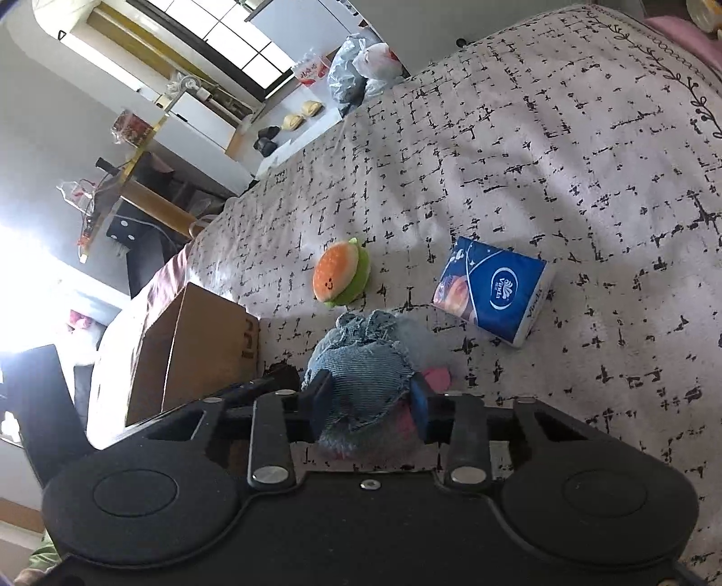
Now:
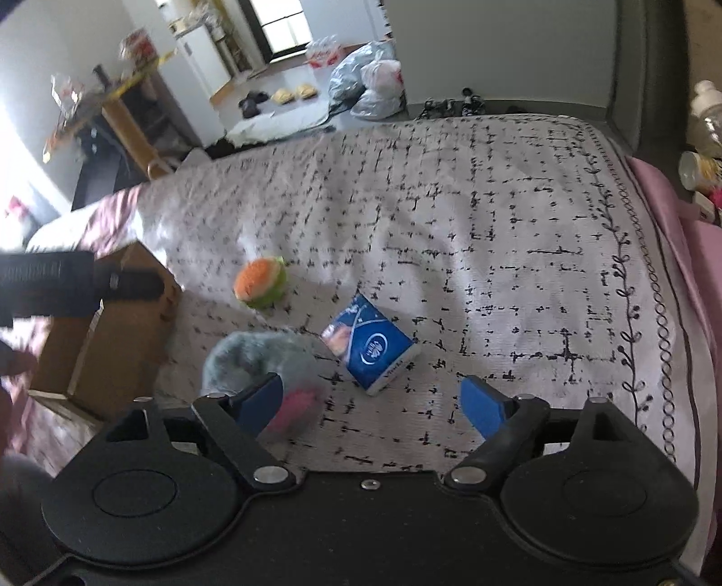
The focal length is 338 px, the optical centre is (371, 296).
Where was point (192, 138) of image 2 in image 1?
[223, 193]
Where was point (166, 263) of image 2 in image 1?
[233, 299]
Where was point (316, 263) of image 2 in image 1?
[394, 232]
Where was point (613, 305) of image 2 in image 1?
[718, 150]
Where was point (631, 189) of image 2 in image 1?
[666, 41]
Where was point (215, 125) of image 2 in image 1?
[240, 173]
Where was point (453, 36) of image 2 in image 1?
out of view
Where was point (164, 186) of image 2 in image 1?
[208, 235]
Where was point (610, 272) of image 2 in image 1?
[698, 119]
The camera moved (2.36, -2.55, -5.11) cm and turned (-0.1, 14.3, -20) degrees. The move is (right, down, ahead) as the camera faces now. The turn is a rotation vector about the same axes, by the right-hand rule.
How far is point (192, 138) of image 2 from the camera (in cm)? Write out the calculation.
Same point in image 1: (223, 193)
Lens distortion: too large to triangulate
Depth by eye: about 145.8 cm
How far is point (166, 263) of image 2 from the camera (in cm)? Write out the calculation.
Same point in image 1: (233, 299)
Lens distortion: too large to triangulate
Depth by eye: about 41.5 cm
